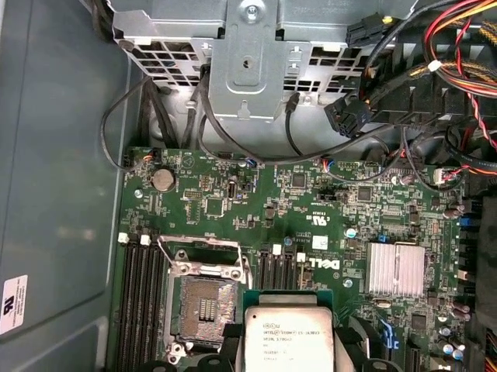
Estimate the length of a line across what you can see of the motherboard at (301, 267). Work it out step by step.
True size ≈ 30.4 cm
Opposite edges: (116, 258), (460, 275)
Size in pixels = √((460 − 116)² + (275 − 258)²) = 344 px
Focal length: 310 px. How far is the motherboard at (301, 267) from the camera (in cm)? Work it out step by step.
Distance = focal length × true size / size in pixels = 310 × 30.4 / 344 = 27.4 cm
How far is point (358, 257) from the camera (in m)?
0.267
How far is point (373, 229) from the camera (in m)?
0.268
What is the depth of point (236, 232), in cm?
27.7
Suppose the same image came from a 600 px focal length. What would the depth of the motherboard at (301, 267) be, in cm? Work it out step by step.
Distance = focal length × true size / size in pixels = 600 × 30.4 / 344 = 53.0 cm
